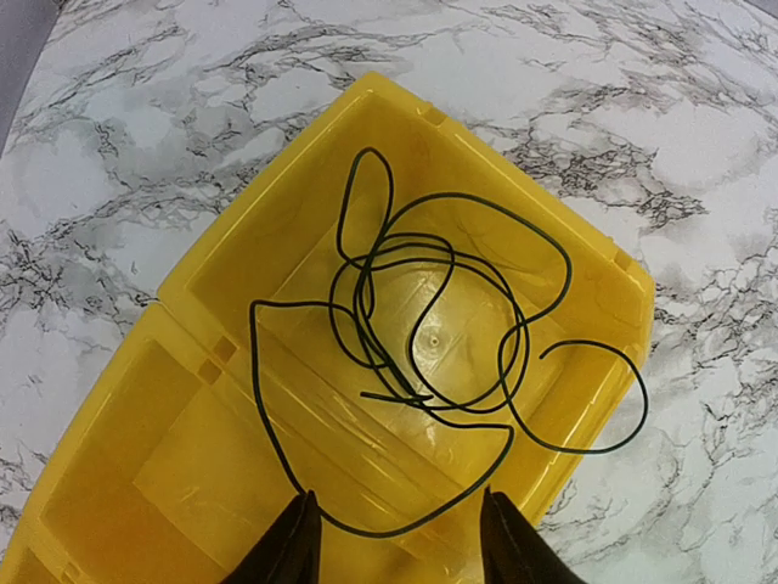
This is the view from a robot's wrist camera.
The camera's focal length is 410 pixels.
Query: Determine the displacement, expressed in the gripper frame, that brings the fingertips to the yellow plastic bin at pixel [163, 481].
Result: 129 mm to the left, then 80 mm down, then 64 mm forward
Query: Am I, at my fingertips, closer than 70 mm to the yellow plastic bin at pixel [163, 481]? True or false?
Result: false
